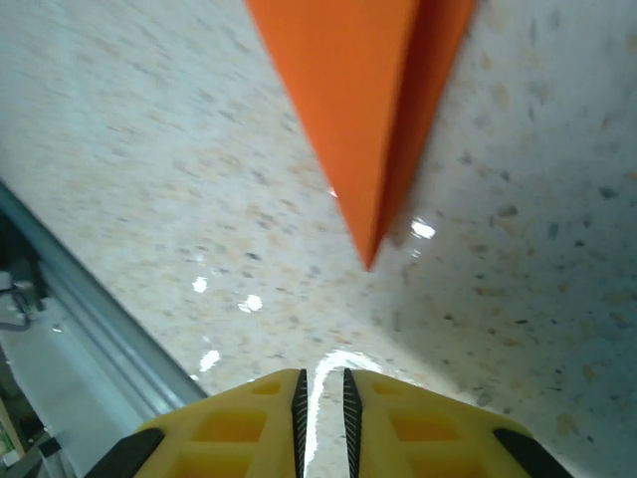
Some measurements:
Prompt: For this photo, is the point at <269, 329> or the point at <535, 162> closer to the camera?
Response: point at <535, 162>

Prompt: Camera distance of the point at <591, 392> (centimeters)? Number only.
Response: 7.5

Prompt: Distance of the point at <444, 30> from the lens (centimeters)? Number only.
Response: 6.9

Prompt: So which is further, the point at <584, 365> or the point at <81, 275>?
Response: point at <81, 275>

